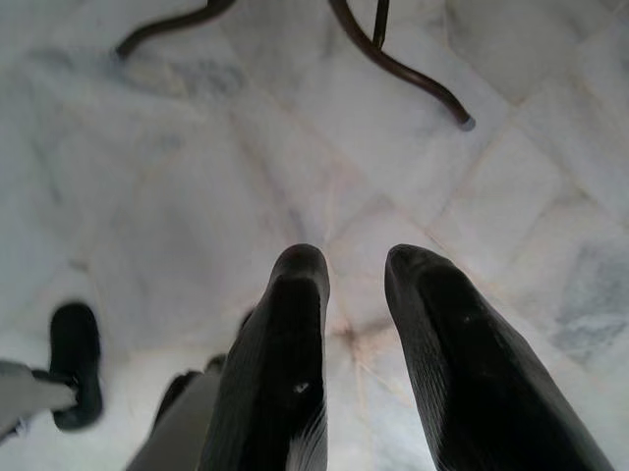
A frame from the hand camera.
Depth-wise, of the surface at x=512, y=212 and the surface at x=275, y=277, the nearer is the surface at x=275, y=277.
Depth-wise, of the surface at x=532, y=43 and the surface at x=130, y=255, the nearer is the surface at x=130, y=255.
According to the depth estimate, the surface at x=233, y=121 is 70.0 centimetres from the camera.
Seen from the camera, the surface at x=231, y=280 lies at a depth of 66.3 centimetres.
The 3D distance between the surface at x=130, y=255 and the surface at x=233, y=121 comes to 29.0 centimetres.
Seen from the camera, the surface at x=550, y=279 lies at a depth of 69.5 centimetres.
